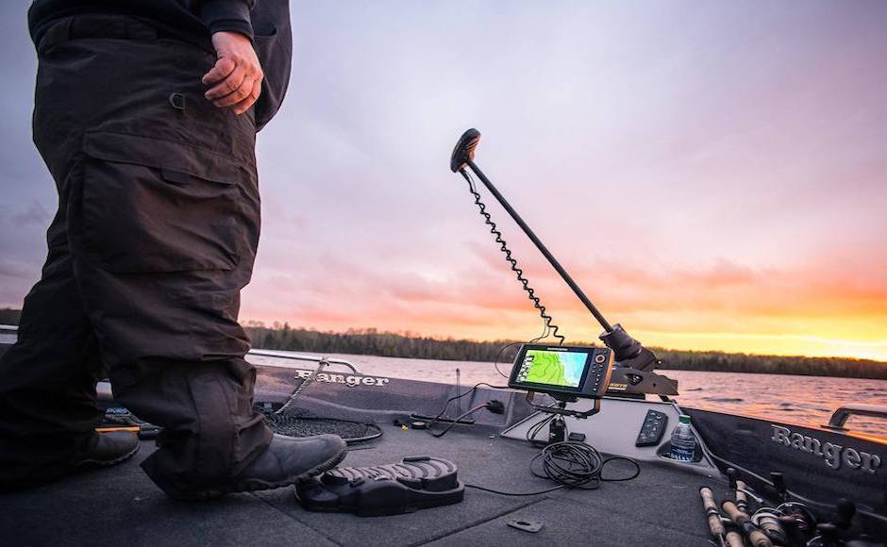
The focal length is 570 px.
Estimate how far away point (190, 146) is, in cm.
85.1
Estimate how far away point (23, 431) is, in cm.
93.1
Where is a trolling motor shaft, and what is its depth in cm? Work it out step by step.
Pixel: (610, 333)
Endpoints: (456, 144), (644, 369)
Apparent size = √((644 - 456)² + (369 - 144)²) = 293 px
Real size ≈ 91.2 cm
Distance from the camera = focal length × real size / apparent size = 570 × 91.2 / 293 = 177.4 cm
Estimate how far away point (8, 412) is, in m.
0.925
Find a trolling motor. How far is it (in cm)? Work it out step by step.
Pixel: (612, 335)
Endpoints: (454, 148), (652, 393)
Apparent size = √((652 - 454)² + (393 - 148)²) = 315 px
Real size ≈ 97.1 cm
Distance from the camera = focal length × real size / apparent size = 570 × 97.1 / 315 = 175.7 cm
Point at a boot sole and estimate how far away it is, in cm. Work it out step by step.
Pixel: (264, 485)
Endpoints: (170, 496), (347, 453)
Apparent size = √((347 - 170)² + (496 - 453)²) = 182 px
Real size ≈ 29.7 cm
Distance from the camera = focal length × real size / apparent size = 570 × 29.7 / 182 = 93.0 cm
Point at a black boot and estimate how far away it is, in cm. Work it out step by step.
Pixel: (277, 467)
Endpoints: (172, 497), (343, 442)
Apparent size = √((343 - 172)² + (497 - 442)²) = 180 px
Real size ≈ 30.3 cm
Distance from the camera = focal length × real size / apparent size = 570 × 30.3 / 180 = 96.0 cm
